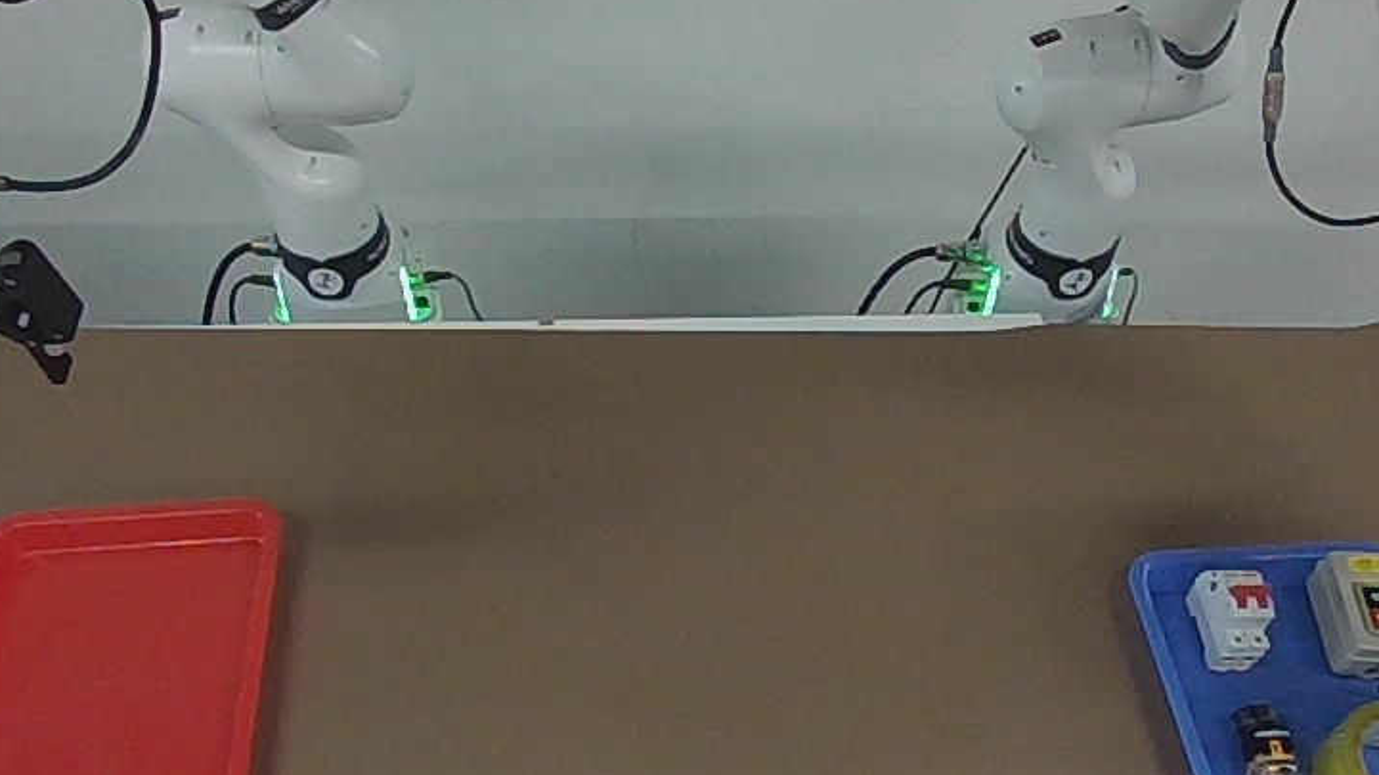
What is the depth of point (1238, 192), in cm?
190.5
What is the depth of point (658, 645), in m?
1.018
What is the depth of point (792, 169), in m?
1.837
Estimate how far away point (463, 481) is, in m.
1.124
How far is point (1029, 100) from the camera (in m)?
1.115
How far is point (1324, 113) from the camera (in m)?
1.781
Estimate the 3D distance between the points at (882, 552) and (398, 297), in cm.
64.9
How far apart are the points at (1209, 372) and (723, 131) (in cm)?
86.7
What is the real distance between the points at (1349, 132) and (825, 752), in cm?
148.1
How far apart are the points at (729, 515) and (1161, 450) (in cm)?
43.4
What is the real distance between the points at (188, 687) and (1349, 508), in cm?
106.7
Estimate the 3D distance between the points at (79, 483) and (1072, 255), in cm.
103.8
